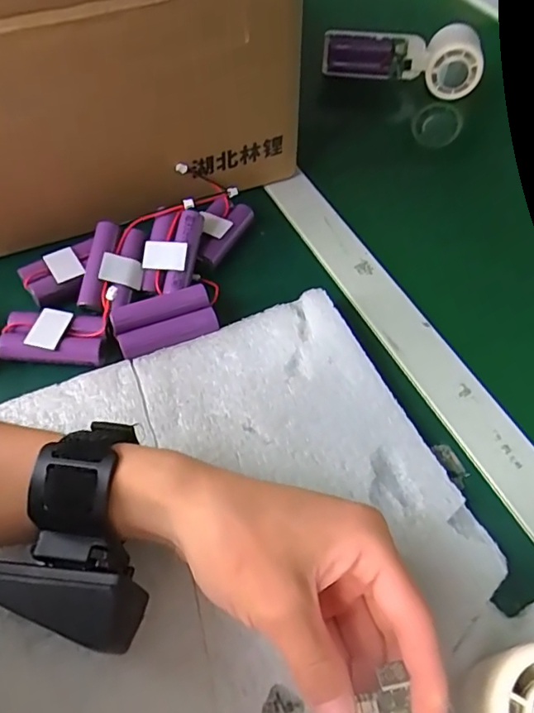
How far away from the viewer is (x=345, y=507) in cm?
21.9

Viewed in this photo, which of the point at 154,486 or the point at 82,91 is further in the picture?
the point at 82,91

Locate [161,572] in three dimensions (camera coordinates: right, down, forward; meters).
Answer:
(-0.053, 0.108, 0.265)

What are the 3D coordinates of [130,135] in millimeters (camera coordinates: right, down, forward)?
(-97, -157, 378)

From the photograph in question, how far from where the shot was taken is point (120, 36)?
0.31m

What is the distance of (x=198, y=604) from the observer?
0.856 feet

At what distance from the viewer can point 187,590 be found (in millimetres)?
263

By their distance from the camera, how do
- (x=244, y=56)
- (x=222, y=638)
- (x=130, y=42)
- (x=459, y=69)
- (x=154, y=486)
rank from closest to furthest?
(x=154, y=486) < (x=222, y=638) < (x=130, y=42) < (x=244, y=56) < (x=459, y=69)

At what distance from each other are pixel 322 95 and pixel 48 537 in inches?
22.72

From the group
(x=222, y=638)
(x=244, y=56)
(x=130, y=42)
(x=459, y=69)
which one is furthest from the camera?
(x=459, y=69)

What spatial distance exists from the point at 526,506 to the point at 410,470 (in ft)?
0.23

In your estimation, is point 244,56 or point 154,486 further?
point 244,56

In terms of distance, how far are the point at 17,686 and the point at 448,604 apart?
0.20 m

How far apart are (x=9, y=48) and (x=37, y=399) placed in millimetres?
199

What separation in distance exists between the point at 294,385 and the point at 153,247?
0.14 metres

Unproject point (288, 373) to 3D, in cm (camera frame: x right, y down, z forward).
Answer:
(1.4, 1.1, 33.8)

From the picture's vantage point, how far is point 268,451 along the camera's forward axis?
1.018 feet

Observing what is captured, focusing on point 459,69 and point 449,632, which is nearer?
point 449,632

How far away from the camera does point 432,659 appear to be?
0.20m

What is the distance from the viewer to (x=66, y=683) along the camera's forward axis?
23.8cm

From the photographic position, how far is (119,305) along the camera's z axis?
13.90 inches

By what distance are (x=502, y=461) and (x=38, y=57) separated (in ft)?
1.19

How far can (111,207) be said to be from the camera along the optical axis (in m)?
0.42
